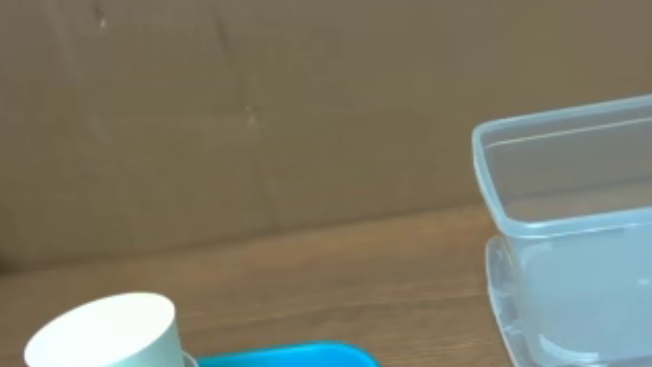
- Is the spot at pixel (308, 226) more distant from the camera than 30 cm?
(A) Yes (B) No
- A
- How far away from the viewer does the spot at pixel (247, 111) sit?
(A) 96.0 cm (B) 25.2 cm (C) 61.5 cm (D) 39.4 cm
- C
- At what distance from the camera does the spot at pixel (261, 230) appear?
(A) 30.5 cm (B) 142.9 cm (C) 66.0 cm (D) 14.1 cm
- C
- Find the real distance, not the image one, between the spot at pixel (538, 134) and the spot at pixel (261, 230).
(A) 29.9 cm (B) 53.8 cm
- A
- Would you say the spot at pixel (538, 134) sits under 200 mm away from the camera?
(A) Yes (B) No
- B
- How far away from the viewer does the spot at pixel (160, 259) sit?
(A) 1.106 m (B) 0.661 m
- B
